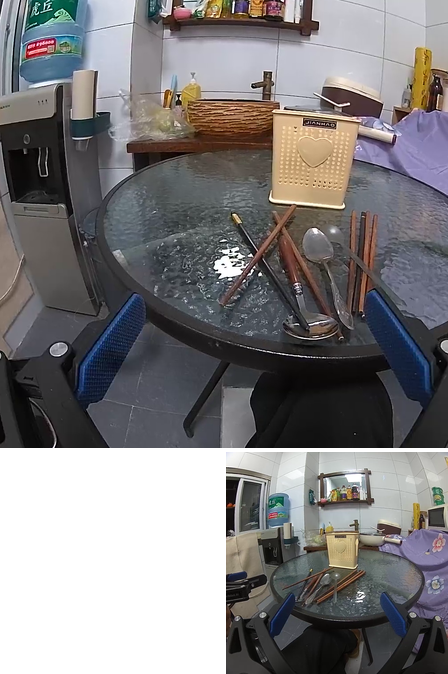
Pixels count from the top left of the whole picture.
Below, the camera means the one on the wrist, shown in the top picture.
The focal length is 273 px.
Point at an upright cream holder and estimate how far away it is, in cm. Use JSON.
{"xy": [312, 159], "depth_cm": 42.7}
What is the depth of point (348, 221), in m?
0.425
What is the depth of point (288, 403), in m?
0.259
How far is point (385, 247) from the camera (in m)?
0.355
